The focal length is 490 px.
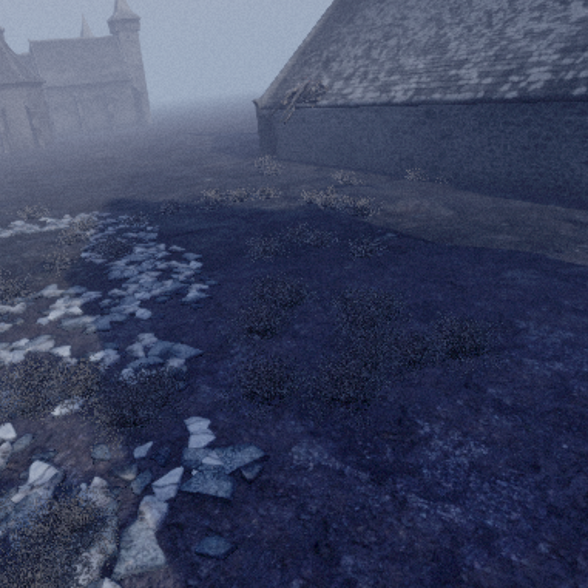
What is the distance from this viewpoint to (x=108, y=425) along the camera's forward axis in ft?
21.3

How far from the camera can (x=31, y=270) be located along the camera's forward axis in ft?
42.2

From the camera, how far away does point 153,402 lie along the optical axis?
654 cm

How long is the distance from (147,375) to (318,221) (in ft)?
30.7

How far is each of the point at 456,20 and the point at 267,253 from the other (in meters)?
14.5

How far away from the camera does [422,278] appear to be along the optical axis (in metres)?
10.7

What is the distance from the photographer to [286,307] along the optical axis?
9.64 m

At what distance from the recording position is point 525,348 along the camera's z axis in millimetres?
7947

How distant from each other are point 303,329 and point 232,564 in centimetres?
467

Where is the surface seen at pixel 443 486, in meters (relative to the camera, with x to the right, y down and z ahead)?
(1.52, 2.00, 5.47)

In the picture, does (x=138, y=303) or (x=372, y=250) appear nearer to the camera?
(x=138, y=303)

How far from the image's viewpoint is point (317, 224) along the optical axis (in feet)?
49.3

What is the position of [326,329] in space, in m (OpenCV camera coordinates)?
(0.52, 0.61, 8.81)

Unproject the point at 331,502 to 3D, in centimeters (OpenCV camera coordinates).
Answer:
(35, 216, 530)

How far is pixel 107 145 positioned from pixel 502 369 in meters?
48.2

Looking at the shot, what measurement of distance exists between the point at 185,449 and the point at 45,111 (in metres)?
61.7

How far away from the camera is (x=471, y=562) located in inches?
184

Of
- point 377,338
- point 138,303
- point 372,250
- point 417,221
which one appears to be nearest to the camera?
point 377,338

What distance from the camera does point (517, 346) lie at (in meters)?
8.00

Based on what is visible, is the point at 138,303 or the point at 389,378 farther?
the point at 138,303

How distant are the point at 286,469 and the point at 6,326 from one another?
699cm

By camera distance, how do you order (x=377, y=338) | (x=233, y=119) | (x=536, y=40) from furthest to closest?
1. (x=233, y=119)
2. (x=536, y=40)
3. (x=377, y=338)

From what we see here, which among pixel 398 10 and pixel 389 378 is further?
pixel 398 10
